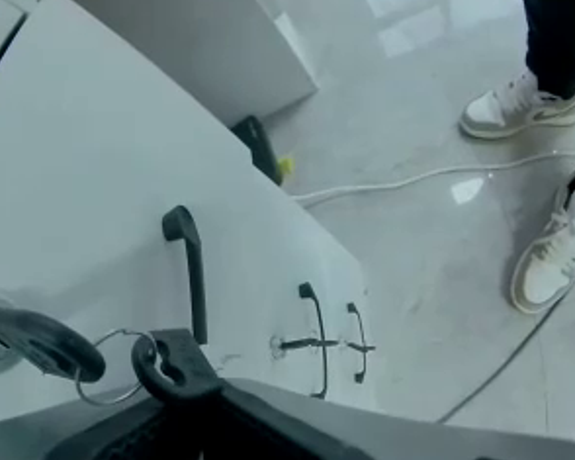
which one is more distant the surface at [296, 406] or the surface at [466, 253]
I'd go with the surface at [466, 253].
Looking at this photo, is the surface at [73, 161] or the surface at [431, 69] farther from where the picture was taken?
The surface at [431, 69], I'd say.
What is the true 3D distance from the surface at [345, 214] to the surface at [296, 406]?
About 67.0 centimetres.
